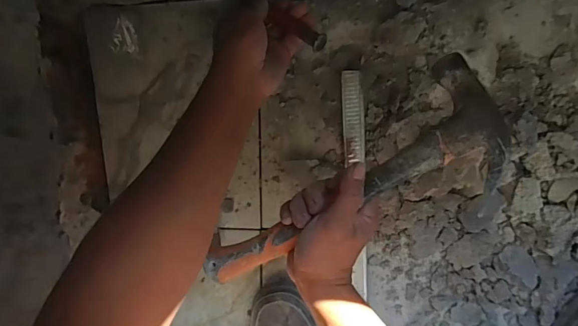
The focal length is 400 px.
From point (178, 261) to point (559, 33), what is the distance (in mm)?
505

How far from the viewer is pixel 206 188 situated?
0.32 metres

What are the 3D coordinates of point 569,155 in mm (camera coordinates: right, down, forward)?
(343, -9, 491)

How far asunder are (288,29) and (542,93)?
1.046 feet

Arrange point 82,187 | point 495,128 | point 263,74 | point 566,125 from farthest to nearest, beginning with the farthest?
point 82,187 → point 566,125 → point 263,74 → point 495,128

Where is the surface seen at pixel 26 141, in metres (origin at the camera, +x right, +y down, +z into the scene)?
(-0.276, -0.022, 0.423)

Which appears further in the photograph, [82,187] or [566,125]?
[82,187]

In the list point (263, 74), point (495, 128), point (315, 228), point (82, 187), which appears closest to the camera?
point (495, 128)

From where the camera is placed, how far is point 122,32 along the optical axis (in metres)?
0.54

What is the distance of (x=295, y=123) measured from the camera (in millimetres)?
535

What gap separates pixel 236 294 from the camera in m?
0.58

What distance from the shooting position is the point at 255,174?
553 mm

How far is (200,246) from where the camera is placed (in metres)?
0.32

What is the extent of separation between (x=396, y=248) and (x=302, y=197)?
21.9 centimetres

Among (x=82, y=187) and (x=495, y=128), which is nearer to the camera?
(x=495, y=128)

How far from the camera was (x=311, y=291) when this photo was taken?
35.5 centimetres

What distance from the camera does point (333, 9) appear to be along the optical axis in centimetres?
51.2

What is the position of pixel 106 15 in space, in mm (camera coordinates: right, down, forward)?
(-242, -196, 534)

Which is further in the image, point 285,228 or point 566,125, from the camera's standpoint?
point 566,125

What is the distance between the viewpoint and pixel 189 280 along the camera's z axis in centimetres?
31.1

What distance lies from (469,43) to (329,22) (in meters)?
0.17

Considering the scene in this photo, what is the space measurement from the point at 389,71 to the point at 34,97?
41.3 centimetres

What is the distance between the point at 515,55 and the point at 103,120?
0.55 metres
